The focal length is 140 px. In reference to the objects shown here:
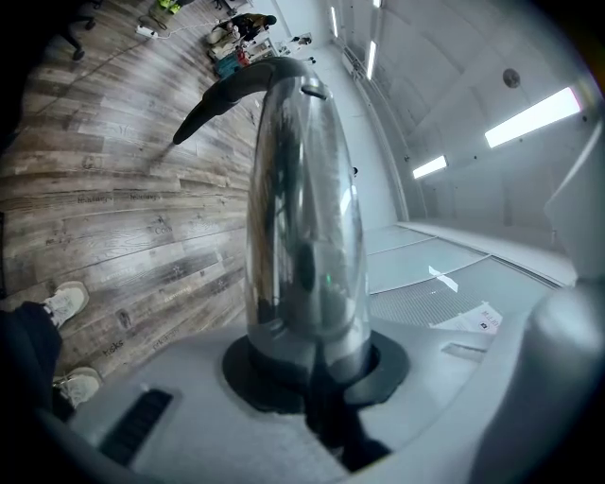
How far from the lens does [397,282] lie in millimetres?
1271

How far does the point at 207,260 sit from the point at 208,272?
78 millimetres

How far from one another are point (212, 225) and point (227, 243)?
7.00 inches

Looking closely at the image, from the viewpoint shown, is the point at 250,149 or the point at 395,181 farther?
the point at 395,181

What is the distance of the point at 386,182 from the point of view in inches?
158.11

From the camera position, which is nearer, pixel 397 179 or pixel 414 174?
pixel 414 174

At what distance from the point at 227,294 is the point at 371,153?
509.8 cm

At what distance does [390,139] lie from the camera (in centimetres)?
337.1

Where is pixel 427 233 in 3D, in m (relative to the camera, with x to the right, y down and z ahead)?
(2.333, -0.182, 2.275)

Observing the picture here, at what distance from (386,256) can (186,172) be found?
95.62 inches

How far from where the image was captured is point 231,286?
0.935 metres

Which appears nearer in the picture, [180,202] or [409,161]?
[180,202]

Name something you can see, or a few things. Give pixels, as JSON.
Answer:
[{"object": "tube", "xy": [302, 217]}]

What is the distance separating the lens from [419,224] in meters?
3.043

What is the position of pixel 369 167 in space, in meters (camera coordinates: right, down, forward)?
(1.975, -2.353, 4.010)

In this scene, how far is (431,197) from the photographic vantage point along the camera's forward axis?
3227 mm

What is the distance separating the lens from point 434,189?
300.8 cm

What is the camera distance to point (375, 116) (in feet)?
10.400
